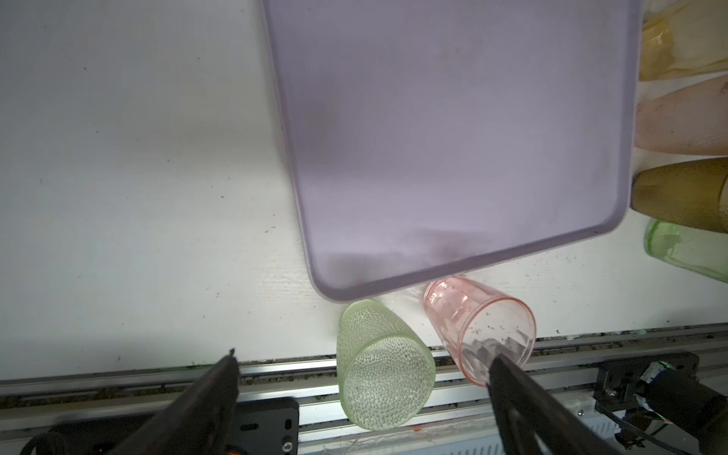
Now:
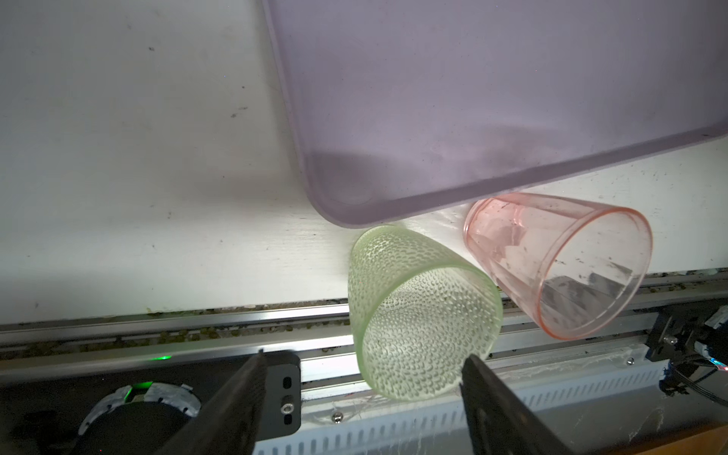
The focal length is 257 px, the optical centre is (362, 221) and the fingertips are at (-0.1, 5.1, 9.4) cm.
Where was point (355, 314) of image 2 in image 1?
[340, 367]
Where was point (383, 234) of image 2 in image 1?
[361, 309]
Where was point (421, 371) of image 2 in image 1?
[386, 409]
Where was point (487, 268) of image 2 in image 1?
[438, 331]
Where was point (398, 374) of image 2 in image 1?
[369, 411]
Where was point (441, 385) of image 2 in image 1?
[399, 420]
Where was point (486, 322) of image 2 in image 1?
[427, 373]
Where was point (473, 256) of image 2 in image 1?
[429, 321]
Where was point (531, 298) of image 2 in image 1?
[456, 357]
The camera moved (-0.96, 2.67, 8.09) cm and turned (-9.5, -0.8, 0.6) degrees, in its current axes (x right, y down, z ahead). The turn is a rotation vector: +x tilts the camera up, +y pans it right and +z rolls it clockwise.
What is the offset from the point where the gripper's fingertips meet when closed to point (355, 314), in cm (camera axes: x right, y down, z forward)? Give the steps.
Same point in image 1: (340, 367)
Lens distortion: small
With the camera's turn undone = (340, 367) rotated by (9.5, 0.8, -0.6) degrees = (346, 315)
Shift in x = 346 − 355 = -9 px, too small to triangulate
Depth ≈ 12.1 cm
Right of the camera ≈ -0.3 cm
Down from the camera ≈ 4.1 cm
From the fingertips = (right, down, depth) − fingertips = (-0.3, 4.1, 12.1) − (-0.1, 5.1, 9.4) = (-0.2, -1.0, 2.7) cm
If I closed now, would that point be between the fingertips? no
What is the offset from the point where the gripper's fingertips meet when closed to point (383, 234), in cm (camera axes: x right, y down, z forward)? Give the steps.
Same point in image 1: (361, 309)
Lens distortion: small, but non-square pixels can throw off triangulation
Depth ≈ 16.2 cm
Right of the camera = (x − centre x) × depth / focal length = (383 − 362) × 16.2 / 257 = 1.3 cm
Down from the camera = (y − centre y) × depth / focal length = (234 − 221) × 16.2 / 257 = 0.8 cm
From the fingertips = (right, down, depth) − fingertips = (1.3, 0.8, 16.2) − (-0.1, 5.1, 9.4) = (1.4, -4.3, 6.8) cm
If I closed now, would that point be between the fingertips? no
